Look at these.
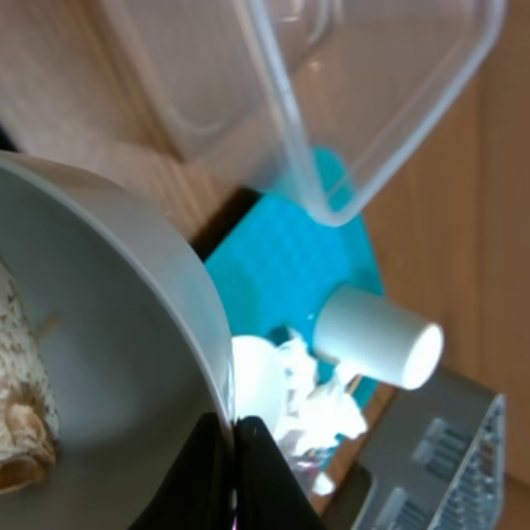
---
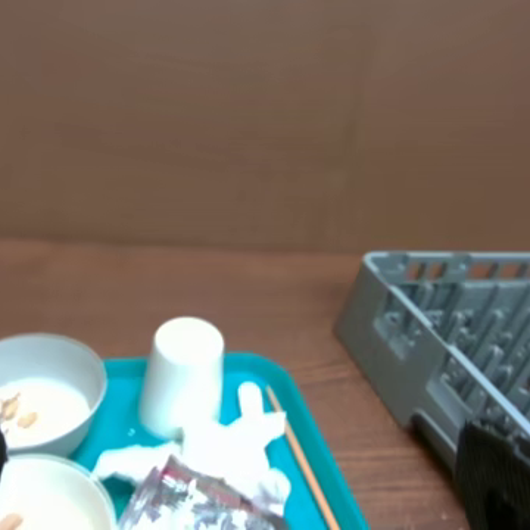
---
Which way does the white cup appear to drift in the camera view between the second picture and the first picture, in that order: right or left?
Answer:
Right
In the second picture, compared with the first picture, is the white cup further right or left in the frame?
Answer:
Left
